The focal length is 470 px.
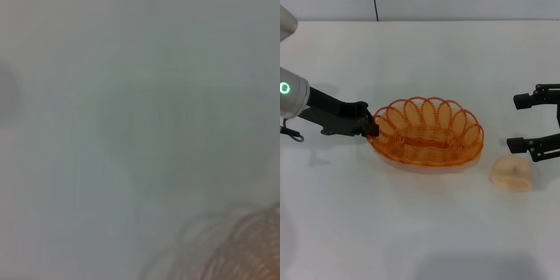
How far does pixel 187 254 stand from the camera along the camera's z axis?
213mm

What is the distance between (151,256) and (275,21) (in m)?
0.167

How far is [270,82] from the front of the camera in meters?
0.271

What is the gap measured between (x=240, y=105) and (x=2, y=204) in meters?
0.137

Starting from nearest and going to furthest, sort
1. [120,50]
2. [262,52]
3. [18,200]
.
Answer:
[18,200] → [120,50] → [262,52]

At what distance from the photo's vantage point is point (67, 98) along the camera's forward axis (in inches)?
7.76

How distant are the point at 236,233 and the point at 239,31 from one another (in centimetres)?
11.2

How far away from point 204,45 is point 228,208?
86 millimetres

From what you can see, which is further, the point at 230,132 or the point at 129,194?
the point at 230,132

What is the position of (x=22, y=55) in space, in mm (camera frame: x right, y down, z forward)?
(-47, -34, 191)

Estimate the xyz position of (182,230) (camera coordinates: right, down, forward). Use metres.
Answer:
(0.020, 0.041, 0.215)

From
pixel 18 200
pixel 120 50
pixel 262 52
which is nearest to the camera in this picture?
pixel 18 200

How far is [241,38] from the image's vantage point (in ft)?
0.871

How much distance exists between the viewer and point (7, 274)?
169 millimetres

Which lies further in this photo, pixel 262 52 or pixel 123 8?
pixel 262 52

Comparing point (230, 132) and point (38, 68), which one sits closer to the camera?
point (38, 68)

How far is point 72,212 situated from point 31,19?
0.264 ft

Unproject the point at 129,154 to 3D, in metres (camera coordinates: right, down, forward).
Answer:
(-0.005, 0.006, 0.207)

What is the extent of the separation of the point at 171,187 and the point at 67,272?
0.062 meters

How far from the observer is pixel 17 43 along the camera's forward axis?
0.625ft

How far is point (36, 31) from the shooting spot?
0.196 m

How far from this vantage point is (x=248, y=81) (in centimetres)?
26.1

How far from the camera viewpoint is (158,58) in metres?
0.228
